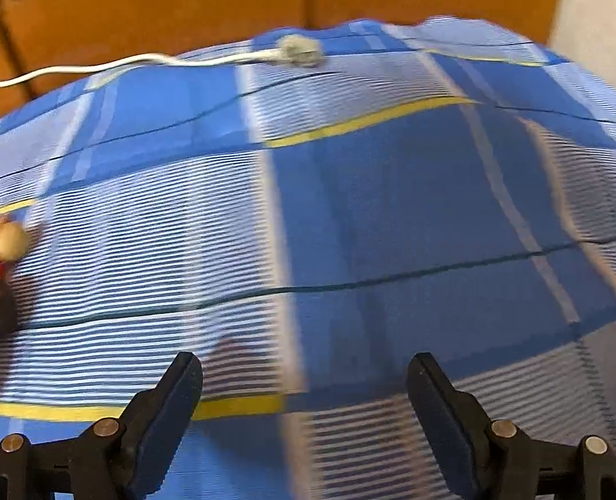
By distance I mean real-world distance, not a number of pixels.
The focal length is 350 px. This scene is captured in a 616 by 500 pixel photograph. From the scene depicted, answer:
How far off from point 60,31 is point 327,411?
47.6 centimetres

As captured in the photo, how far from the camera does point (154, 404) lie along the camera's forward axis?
0.077m

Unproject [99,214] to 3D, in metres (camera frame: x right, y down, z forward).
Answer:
(-0.127, -0.022, 0.187)

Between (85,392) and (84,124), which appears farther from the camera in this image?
(84,124)

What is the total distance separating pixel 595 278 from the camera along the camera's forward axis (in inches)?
5.53

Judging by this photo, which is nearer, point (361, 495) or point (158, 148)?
point (361, 495)

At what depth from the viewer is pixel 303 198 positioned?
18.3cm

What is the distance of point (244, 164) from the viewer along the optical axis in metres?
0.201

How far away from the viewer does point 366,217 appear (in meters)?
0.173

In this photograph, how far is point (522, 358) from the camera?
0.123m

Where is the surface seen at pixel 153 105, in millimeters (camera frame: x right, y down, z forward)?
(-125, -118, 248)

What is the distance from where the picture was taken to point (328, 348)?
0.432 feet

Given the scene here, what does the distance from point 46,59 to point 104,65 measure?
0.386 feet

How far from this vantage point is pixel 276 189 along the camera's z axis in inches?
7.38

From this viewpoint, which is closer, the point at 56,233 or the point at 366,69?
the point at 56,233

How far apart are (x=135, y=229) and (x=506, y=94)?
1.030ft

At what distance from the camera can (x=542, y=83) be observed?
280 mm

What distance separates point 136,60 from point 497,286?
380 millimetres

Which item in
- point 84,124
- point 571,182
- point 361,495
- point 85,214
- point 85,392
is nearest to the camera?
point 361,495

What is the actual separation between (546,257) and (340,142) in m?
0.136

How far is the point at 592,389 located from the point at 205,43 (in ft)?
1.525

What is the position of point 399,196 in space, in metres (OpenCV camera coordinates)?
(0.049, -0.028, 0.180)

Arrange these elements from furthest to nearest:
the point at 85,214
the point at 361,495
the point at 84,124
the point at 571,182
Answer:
the point at 84,124
the point at 85,214
the point at 571,182
the point at 361,495
